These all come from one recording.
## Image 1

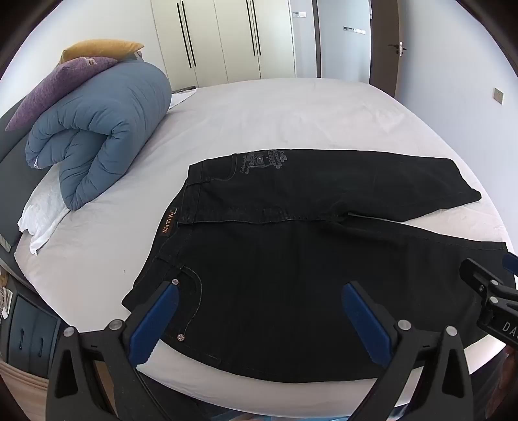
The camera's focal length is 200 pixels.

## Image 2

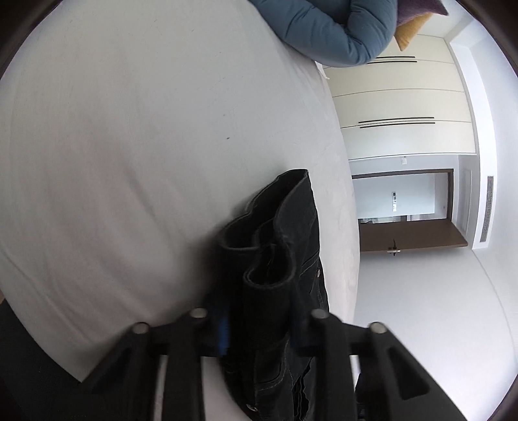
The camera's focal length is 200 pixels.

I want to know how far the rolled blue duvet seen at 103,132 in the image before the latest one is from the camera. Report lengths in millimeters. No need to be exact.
Approx. 402 mm.
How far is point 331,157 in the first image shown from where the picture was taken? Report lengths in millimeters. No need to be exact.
Approx. 413 mm.
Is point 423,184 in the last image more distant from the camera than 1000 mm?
Yes.
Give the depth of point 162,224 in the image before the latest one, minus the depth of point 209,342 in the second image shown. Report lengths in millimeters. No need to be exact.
270 mm.
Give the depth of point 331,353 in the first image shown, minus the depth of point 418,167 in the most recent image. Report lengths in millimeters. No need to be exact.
-1855 mm.
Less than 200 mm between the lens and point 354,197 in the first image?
No.
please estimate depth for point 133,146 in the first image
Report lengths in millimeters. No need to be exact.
Approx. 483 mm.
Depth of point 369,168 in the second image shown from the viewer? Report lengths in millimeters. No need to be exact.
Approx. 2418 mm.
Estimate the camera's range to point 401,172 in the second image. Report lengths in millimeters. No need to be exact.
Approx. 2217 mm.
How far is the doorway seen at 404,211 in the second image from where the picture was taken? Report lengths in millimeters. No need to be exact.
Approx. 3077 mm.
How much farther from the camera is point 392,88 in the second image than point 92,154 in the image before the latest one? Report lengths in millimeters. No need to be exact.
1062 mm.
